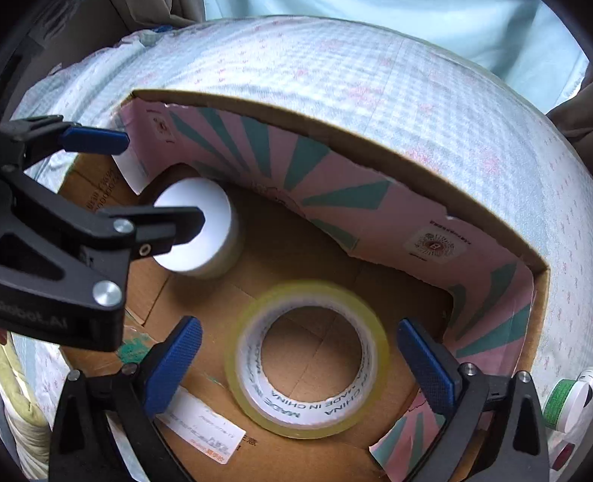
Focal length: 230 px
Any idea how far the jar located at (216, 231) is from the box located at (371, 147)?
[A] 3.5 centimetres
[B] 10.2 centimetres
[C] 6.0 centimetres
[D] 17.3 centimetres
B
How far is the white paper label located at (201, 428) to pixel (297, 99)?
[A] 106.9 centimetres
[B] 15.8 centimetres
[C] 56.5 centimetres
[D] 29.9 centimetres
D
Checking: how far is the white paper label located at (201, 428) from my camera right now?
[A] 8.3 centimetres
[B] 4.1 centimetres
A
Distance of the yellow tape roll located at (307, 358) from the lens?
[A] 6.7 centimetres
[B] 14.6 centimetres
B
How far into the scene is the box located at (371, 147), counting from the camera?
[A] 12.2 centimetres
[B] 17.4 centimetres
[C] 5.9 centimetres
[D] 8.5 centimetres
D
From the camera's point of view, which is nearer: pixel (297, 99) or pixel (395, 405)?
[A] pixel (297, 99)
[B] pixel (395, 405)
B
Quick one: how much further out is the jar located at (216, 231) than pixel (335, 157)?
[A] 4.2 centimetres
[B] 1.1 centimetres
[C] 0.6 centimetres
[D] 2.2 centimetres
A
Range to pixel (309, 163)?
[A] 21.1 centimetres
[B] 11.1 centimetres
B
